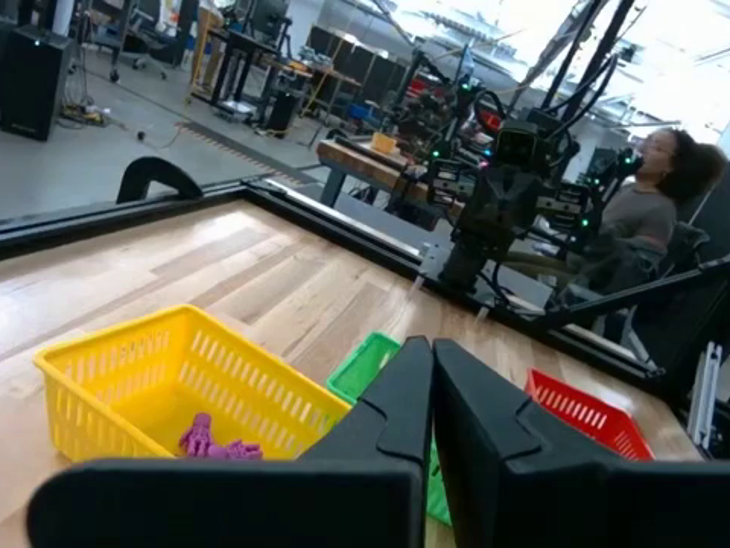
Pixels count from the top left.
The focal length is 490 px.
Comparing the surface at (583,411) and the surface at (537,31), the more distant object is the surface at (537,31).
The surface at (388,146) appears at a camera distance of 2.19 meters.
Of the surface at (70,216) and the surface at (22,286), the shallower in depth is the surface at (22,286).
The surface at (390,58) sits 4.55 meters from the camera.
The surface at (175,127) appears at a camera distance of 4.59 meters.
